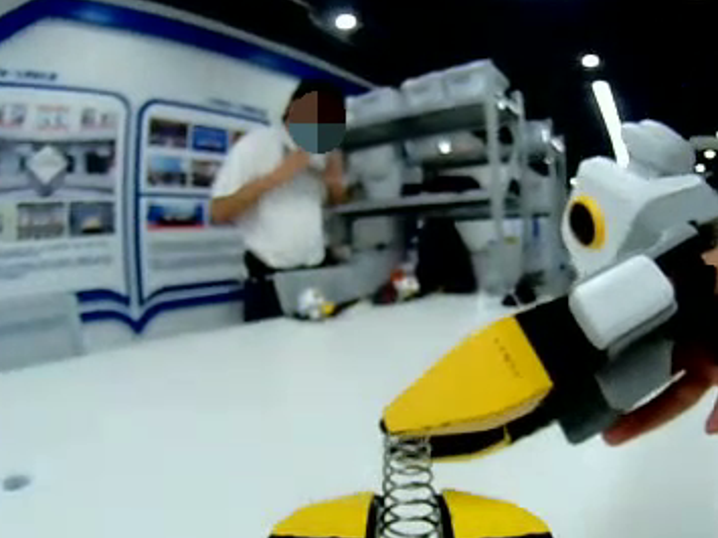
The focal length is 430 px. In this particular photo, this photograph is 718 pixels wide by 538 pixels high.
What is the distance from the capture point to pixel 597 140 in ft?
15.566

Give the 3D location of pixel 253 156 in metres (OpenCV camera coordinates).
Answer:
(-0.392, -0.414, 1.521)

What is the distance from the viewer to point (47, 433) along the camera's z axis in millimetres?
419

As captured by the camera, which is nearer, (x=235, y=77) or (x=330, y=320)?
(x=330, y=320)

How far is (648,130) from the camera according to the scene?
0.546ft

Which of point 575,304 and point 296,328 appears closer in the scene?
point 575,304

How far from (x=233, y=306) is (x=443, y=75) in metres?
1.915

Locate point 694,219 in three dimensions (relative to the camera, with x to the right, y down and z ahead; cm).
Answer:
(13.8, -2.3, 13.7)

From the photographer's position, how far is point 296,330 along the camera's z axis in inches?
44.84

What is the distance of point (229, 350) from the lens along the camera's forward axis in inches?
35.86

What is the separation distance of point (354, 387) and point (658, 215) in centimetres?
53.3

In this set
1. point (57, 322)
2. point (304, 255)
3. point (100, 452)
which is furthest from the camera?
point (304, 255)

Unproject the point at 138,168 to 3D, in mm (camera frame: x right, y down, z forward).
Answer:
(-1190, -543, 2054)

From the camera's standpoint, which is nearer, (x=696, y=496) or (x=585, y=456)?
(x=696, y=496)

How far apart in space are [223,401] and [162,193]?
76.26 inches

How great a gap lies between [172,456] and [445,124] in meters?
2.650

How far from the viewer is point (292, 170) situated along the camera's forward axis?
151.3 centimetres

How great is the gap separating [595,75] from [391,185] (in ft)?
9.340

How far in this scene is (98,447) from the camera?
399mm

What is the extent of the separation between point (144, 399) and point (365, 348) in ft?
1.497

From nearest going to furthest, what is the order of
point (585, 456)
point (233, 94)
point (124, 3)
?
1. point (585, 456)
2. point (124, 3)
3. point (233, 94)

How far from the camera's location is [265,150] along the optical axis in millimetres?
1538

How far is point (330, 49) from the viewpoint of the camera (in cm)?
325.2
